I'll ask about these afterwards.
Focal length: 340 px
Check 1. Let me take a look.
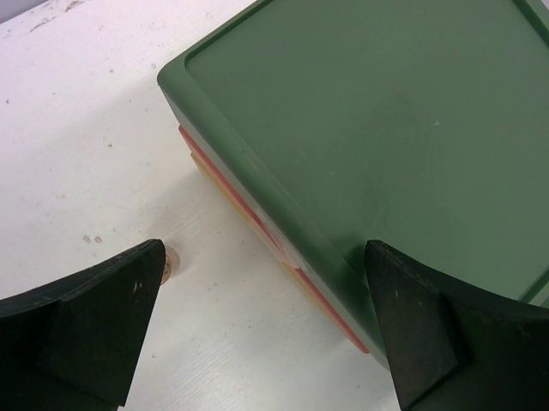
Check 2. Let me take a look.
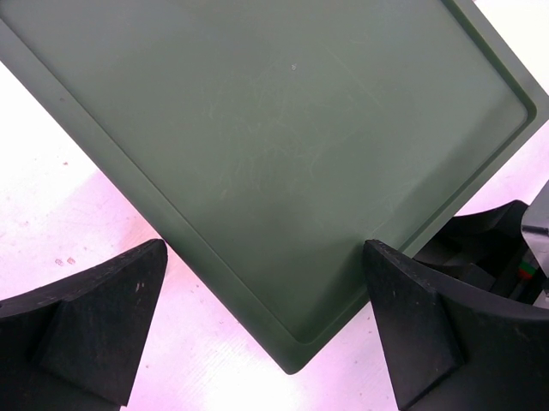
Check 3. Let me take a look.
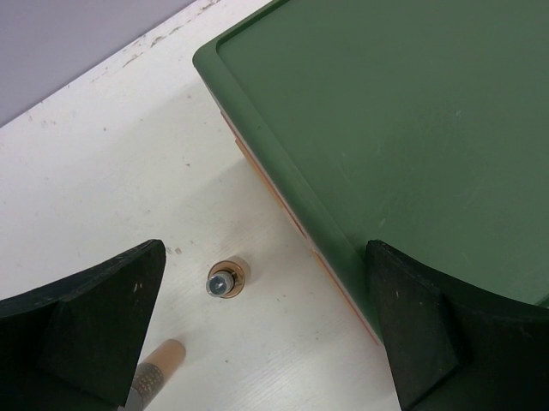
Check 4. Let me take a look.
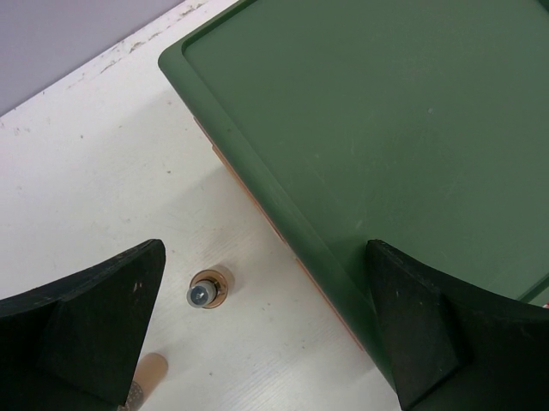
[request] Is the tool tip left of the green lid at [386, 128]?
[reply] yes
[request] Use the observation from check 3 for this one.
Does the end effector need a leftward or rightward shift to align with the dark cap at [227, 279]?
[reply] Looks like left.
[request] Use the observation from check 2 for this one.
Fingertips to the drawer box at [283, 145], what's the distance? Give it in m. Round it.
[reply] It measures 0.05 m.
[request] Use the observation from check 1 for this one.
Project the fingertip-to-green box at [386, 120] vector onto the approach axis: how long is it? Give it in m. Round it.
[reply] About 0.05 m, forward only.
